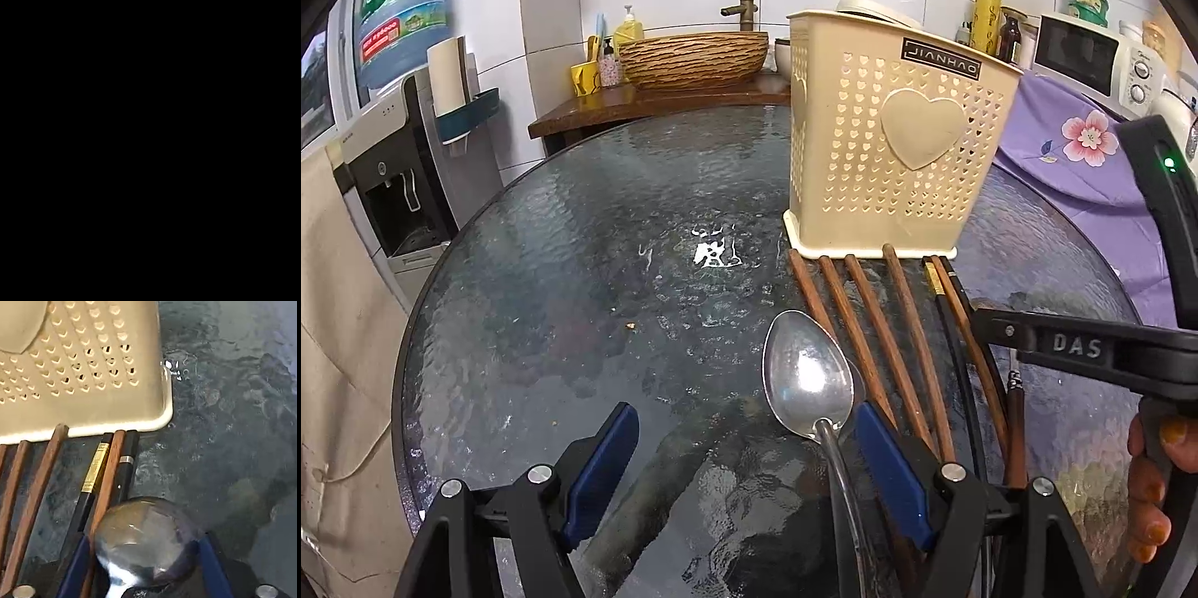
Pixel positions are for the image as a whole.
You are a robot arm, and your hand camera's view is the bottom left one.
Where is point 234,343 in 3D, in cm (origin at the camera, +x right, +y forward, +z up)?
(7.3, 22.1, 9.1)

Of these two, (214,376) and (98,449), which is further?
(214,376)

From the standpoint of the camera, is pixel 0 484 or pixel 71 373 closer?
pixel 71 373

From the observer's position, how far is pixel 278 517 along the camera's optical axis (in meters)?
0.13

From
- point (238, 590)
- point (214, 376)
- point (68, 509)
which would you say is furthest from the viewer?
point (214, 376)

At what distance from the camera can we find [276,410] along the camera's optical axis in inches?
6.78

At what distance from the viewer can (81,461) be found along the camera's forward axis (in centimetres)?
17.0

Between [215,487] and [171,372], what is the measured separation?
101 millimetres

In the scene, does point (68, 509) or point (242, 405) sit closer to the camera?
point (68, 509)

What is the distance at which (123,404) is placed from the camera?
165 millimetres

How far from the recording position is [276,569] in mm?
116

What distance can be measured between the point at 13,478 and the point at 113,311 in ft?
0.38

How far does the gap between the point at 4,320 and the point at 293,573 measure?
7.16 inches

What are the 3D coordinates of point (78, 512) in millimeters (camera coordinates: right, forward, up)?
(-38, 146, -34)

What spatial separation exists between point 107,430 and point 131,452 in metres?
0.02

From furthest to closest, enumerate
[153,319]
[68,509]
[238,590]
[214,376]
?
[214,376], [68,509], [153,319], [238,590]

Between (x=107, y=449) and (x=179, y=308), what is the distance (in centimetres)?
19.0

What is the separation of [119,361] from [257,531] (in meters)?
0.11

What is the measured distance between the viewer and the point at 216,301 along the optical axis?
0.27m

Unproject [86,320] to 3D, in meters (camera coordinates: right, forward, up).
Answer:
(-0.028, 0.117, 0.059)

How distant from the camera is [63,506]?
15.4 cm

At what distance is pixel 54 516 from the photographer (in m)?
0.15

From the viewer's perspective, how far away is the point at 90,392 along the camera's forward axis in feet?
0.51
